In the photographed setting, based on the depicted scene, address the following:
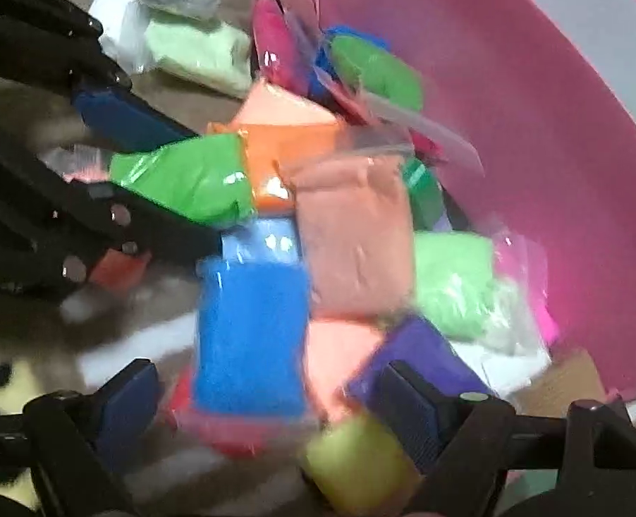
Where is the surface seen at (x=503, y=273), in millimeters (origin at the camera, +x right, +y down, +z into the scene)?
(74, 6, 202)

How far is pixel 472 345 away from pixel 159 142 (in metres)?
0.14

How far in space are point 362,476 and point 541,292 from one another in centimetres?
10.5

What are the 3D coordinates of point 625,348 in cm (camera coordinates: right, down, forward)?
(13.9, 4.0, 20.4)

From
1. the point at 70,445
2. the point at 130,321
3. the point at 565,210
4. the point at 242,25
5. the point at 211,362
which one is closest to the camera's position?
the point at 70,445

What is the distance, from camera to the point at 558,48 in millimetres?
181

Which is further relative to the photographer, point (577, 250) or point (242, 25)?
point (242, 25)

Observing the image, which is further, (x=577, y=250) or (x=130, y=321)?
(x=577, y=250)

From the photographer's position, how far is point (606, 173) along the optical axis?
0.610 feet

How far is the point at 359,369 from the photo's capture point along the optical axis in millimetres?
192

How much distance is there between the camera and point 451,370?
0.598 feet

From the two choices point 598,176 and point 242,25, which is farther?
point 242,25

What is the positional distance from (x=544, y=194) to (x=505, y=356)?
7.2cm

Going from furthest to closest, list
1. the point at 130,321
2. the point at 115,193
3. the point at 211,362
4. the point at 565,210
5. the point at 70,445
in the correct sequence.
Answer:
the point at 565,210 → the point at 130,321 → the point at 211,362 → the point at 115,193 → the point at 70,445

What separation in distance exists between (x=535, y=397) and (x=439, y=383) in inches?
1.78

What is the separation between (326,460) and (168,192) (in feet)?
0.36

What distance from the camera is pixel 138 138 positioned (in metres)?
0.18

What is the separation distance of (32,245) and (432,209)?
14.7cm

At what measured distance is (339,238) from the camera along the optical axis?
183 mm

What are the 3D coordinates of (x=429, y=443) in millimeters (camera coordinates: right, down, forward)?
(25, 40, 107)

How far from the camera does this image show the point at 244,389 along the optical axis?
166 millimetres

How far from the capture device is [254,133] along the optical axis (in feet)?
0.68

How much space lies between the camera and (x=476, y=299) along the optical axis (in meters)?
0.20
